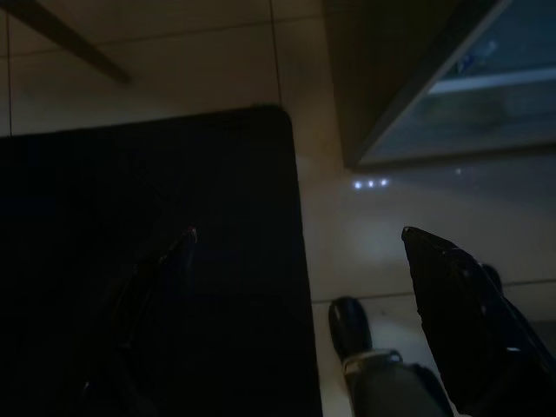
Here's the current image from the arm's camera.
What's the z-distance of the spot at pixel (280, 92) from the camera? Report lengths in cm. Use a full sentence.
The scene depth at the spot at pixel (280, 92) is 68.9cm.
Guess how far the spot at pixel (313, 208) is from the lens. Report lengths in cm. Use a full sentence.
Along the camera's viewing axis, the spot at pixel (313, 208) is 65.4cm out.
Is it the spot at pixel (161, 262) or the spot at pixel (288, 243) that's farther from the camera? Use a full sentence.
Given the spot at pixel (161, 262) and the spot at pixel (288, 243), the farther one from the lens is the spot at pixel (288, 243).
